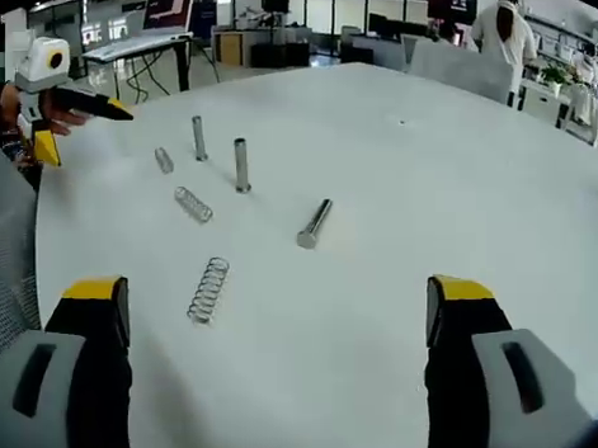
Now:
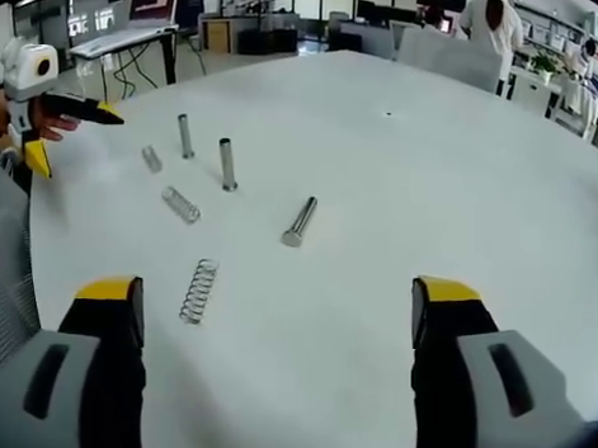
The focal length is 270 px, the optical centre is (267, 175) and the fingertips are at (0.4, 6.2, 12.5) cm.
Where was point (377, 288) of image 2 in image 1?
[392, 290]
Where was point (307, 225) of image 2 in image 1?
[322, 226]
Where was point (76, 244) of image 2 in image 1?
[83, 240]
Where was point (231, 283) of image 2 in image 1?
[243, 284]
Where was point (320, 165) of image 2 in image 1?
[333, 170]
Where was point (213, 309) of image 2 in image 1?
[223, 308]
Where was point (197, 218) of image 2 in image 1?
[209, 218]
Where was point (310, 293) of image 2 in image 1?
[324, 295]
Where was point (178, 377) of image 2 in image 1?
[181, 379]
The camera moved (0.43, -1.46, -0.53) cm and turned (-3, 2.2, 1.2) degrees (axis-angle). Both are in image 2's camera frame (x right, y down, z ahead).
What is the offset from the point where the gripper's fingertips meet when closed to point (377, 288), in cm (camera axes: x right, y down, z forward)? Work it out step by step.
In image 1: (392, 290)
Lens distortion: too large to triangulate
Estimated depth: about 19.8 cm
Right of the camera: about 9.2 cm
Down from the camera: about 9.5 cm
Offset = (right, down, depth) - fingertips = (9.2, 9.5, 19.8) - (0.4, 6.2, 12.5) = (8.8, 3.3, 7.3) cm
Is that point where the fingertips would close? no
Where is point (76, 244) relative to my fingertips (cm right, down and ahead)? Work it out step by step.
In image 1: (83, 240)
Lens distortion: too large to triangulate
Estimated depth: about 23.2 cm
Right of the camera: about -20.6 cm
Down from the camera: about 7.5 cm
Offset = (right, down, depth) - fingertips = (-20.6, 7.5, 23.2) - (0.4, 6.2, 12.5) = (-21.0, 1.3, 10.7) cm
Is that point where the fingertips would close? no
